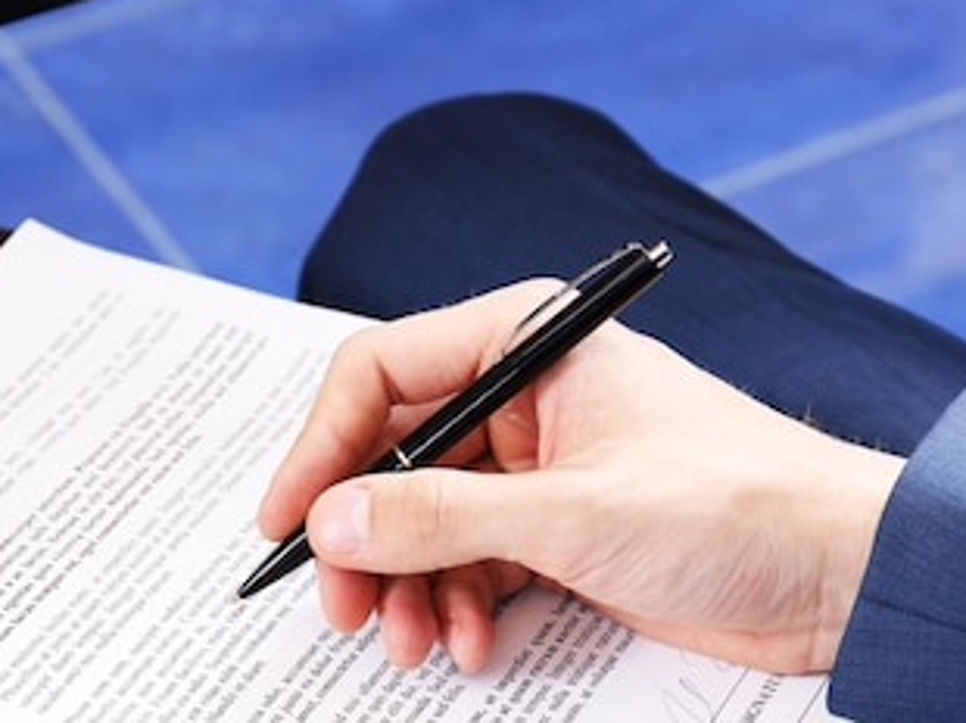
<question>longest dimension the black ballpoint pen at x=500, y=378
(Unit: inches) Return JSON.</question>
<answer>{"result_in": 5.3}</answer>
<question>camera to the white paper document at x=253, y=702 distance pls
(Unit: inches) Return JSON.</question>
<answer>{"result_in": 33.4}</answer>
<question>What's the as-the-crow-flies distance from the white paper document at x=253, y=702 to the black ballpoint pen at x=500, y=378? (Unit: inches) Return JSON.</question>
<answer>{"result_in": 4.0}</answer>
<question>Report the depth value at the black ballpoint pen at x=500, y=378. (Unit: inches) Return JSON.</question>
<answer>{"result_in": 34.4}</answer>
